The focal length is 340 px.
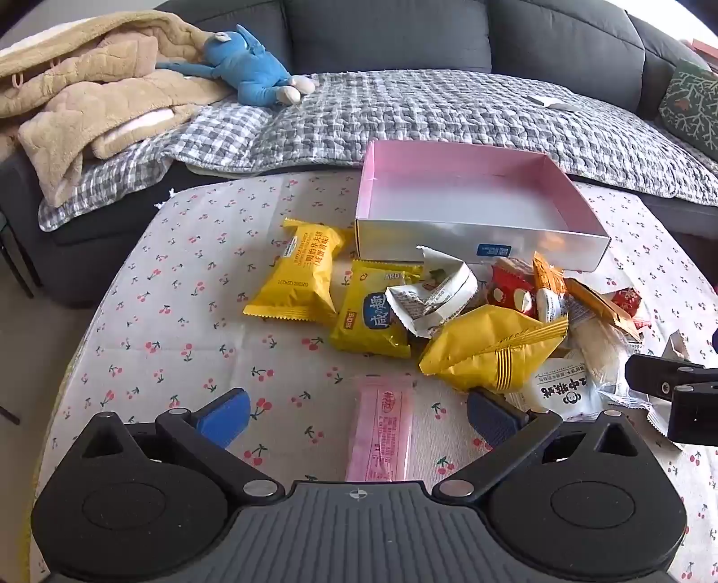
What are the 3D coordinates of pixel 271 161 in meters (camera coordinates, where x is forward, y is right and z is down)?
(0.440, -0.128, -0.215)

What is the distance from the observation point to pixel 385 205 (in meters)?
0.373

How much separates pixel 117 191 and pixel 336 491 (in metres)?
0.665

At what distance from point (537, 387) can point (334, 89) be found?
0.706m

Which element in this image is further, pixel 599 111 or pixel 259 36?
pixel 259 36

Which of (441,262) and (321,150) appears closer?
(441,262)

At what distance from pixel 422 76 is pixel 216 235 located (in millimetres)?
658

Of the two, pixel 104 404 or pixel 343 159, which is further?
pixel 343 159

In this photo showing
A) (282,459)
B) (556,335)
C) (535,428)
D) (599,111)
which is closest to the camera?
(535,428)

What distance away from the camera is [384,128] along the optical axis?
0.437m

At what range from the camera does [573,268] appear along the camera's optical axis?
0.290 m

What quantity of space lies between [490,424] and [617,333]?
0.516 ft

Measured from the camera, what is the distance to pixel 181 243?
364 mm

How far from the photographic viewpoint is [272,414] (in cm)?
22.5

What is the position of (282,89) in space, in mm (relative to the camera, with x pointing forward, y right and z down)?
(574, -162, -461)

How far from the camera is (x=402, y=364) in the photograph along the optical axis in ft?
0.807

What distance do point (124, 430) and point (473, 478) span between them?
0.298 feet

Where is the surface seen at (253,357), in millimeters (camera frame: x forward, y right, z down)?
(257, -85, 38)

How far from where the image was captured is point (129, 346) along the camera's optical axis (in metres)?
0.266

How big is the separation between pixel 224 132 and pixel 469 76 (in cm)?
59.7

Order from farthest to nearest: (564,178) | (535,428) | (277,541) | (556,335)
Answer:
(564,178) → (556,335) → (535,428) → (277,541)

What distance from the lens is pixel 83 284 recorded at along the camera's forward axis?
0.632 m

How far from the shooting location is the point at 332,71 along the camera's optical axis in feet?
2.393
